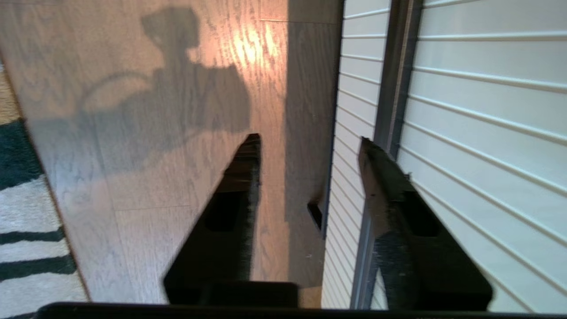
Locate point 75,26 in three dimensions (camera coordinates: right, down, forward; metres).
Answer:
(-0.294, -0.187, 0.397)

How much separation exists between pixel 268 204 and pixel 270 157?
9.8cm

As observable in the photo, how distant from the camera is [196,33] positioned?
0.430m

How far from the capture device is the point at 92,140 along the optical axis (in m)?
0.456

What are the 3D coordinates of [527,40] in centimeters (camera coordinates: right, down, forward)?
(12.2, -6.0, 14.2)

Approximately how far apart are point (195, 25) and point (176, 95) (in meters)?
0.111

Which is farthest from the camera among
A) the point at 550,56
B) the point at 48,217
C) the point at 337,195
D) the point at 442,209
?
the point at 48,217

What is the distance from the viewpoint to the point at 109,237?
1.721 feet

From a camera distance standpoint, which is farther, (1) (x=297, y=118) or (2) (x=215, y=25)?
(1) (x=297, y=118)

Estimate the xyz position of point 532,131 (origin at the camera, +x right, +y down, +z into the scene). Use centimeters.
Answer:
(12.5, -1.4, 14.2)

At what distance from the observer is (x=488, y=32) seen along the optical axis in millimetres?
161

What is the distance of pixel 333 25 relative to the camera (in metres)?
0.467

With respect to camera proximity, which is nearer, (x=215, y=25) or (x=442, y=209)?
(x=442, y=209)

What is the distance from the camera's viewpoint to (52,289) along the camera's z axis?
1.746ft

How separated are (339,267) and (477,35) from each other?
34.1 cm

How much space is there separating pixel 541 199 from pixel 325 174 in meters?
0.428

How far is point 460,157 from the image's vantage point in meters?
0.187

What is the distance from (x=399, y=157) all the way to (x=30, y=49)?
503 mm

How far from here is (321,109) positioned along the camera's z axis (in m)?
0.516

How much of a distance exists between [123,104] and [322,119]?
332mm

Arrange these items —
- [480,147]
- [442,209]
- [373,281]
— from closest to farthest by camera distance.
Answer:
[480,147] < [442,209] < [373,281]

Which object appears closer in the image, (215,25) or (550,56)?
(550,56)

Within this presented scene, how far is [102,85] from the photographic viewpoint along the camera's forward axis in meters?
0.430
